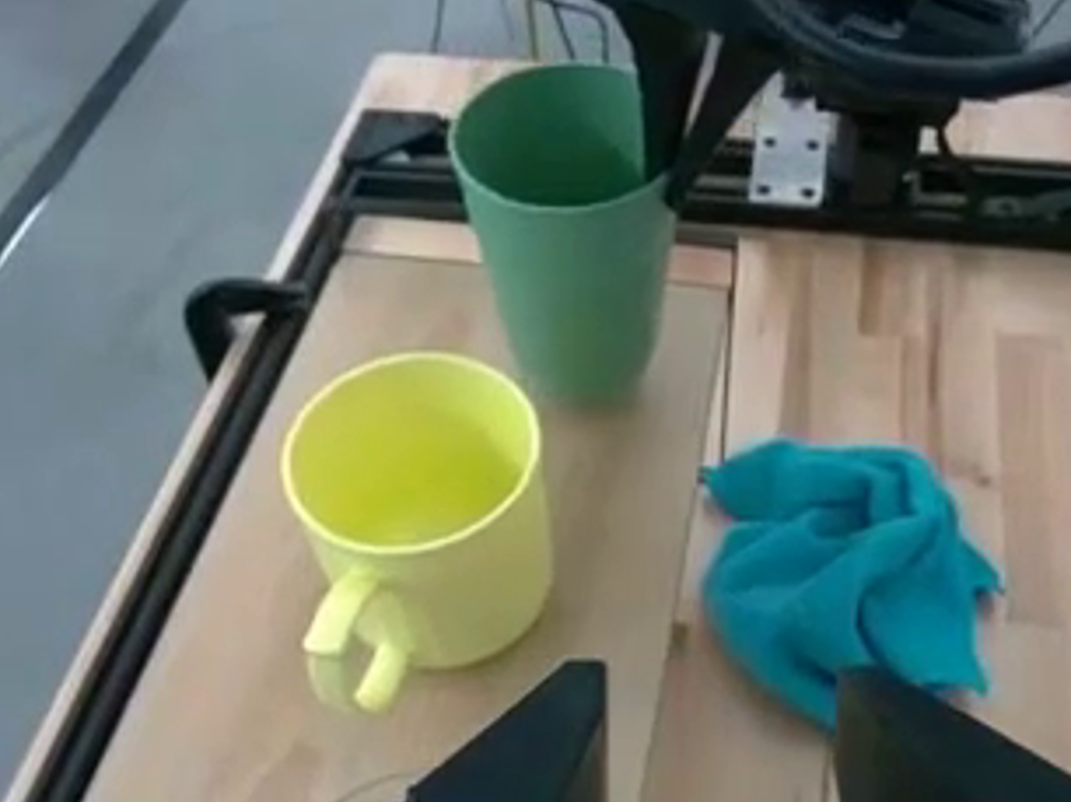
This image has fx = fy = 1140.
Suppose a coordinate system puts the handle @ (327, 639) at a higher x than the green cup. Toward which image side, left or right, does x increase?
left
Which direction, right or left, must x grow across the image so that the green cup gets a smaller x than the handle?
left
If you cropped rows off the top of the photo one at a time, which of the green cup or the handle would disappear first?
the green cup
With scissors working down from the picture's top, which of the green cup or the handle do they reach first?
the green cup
